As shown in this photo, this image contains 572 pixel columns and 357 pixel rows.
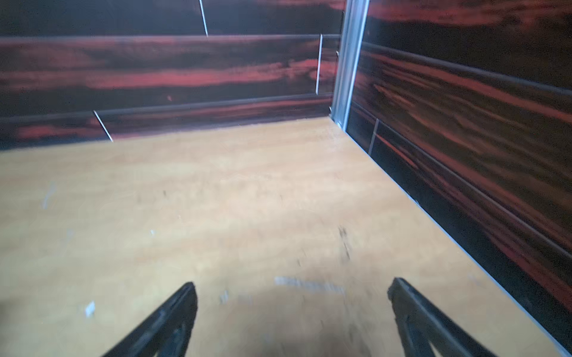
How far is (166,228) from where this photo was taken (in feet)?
0.756

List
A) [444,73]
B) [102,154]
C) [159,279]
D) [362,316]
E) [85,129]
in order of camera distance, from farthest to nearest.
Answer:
[85,129]
[102,154]
[444,73]
[159,279]
[362,316]

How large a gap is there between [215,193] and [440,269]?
270mm

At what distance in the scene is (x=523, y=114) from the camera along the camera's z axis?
19.5 centimetres

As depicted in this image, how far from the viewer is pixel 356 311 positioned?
0.168 m

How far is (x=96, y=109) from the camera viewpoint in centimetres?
38.9

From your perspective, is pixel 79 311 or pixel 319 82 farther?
pixel 319 82

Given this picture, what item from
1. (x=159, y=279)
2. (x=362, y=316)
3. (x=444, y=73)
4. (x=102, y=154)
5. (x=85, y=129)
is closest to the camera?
(x=362, y=316)

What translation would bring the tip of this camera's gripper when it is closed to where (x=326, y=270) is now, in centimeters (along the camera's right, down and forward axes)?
(3.7, 3.4, 9.9)

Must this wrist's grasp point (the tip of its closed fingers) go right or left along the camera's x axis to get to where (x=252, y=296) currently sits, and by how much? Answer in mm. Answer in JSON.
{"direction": "left", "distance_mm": 31}

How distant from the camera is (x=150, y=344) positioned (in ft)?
0.225

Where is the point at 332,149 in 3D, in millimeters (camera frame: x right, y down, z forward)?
(83, -49, 374)

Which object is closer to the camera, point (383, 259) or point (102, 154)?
point (383, 259)

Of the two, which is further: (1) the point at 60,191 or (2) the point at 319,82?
(2) the point at 319,82

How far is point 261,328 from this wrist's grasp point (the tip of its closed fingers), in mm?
91

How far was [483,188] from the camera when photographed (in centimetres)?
23.5

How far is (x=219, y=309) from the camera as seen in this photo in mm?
168

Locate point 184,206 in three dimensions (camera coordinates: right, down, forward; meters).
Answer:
(-0.133, 0.034, 0.258)

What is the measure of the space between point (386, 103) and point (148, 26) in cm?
43.8

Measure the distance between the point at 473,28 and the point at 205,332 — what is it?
389 mm

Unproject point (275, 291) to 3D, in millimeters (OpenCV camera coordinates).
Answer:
(-11, 95, 180)

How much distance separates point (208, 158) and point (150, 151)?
11.3cm

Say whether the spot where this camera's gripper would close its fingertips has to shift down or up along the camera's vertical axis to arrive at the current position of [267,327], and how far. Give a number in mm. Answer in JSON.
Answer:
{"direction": "down", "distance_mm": 61}

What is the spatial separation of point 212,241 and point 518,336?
27.4 cm

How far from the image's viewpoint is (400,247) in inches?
8.48

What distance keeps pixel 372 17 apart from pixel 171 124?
0.449m

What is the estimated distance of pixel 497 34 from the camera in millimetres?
205
